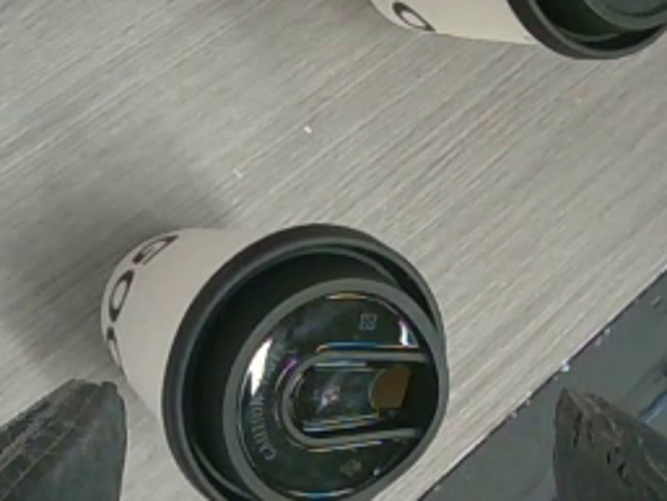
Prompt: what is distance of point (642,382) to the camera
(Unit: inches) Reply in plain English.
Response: The depth of point (642,382) is 20.7 in.

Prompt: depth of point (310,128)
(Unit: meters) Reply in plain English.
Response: From the viewpoint of this photo, point (310,128) is 0.411 m away.

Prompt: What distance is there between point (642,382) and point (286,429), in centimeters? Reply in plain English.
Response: Measured in 3D, the distance from point (642,382) to point (286,429) is 30.3 cm.

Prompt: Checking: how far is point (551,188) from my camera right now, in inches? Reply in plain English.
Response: Point (551,188) appears at a camera distance of 18.8 in.

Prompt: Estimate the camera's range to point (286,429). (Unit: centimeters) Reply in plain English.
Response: In this image, the depth of point (286,429) is roughly 27.8 cm.

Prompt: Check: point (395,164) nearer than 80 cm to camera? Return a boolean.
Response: True

